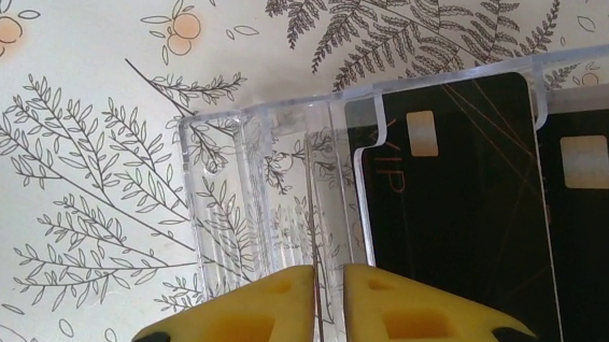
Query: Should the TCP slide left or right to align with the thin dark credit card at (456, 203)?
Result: Right!
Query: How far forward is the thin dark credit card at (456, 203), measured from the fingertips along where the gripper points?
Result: 0.6 centimetres forward.
